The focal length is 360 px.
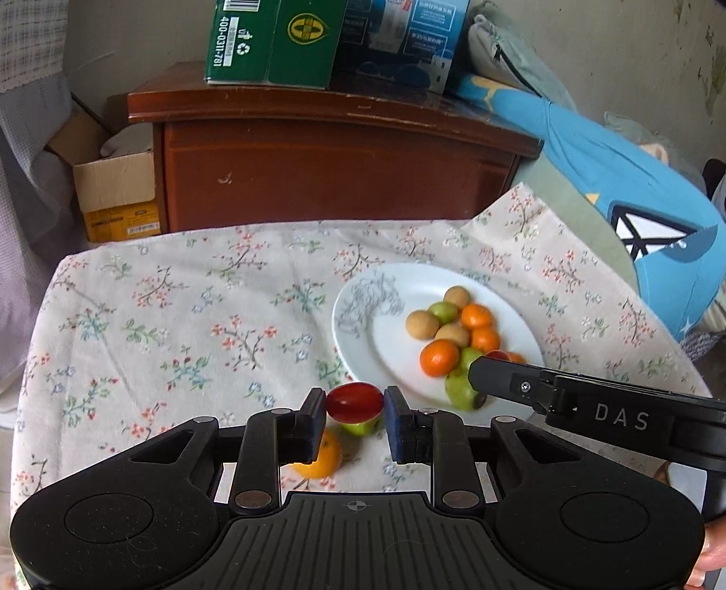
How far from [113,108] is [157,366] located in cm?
61.7

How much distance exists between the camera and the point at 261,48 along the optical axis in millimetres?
246

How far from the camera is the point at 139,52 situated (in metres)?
0.468

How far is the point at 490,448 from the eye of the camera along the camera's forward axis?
92mm

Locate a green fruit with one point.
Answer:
(360, 428)

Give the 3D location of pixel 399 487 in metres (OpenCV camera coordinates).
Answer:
(0.025, 0.128, 0.211)

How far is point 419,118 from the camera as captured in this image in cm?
34.0

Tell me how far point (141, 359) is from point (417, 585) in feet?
0.888

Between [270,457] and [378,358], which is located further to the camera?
[378,358]

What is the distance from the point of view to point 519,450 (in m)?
0.075

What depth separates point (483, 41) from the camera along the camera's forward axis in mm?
430

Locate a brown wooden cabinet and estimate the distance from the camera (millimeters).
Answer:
(328, 173), 369 millimeters

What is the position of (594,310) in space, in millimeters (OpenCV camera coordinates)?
(281, 16, 365)

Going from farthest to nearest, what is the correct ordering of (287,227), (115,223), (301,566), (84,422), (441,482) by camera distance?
1. (115,223)
2. (287,227)
3. (84,422)
4. (441,482)
5. (301,566)

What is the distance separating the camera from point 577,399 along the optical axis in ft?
0.358

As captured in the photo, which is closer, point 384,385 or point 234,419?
point 234,419

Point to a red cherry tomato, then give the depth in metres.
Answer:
[355, 402], 0.145 metres

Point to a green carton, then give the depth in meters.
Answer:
[271,30], 0.237 meters

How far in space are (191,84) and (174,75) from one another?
123 millimetres

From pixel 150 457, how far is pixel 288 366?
0.194 metres

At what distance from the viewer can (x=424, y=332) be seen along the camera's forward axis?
301mm

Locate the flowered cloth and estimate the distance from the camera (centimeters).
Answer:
[166, 325], 26.9 centimeters

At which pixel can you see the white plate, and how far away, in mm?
[395,348], 301 mm
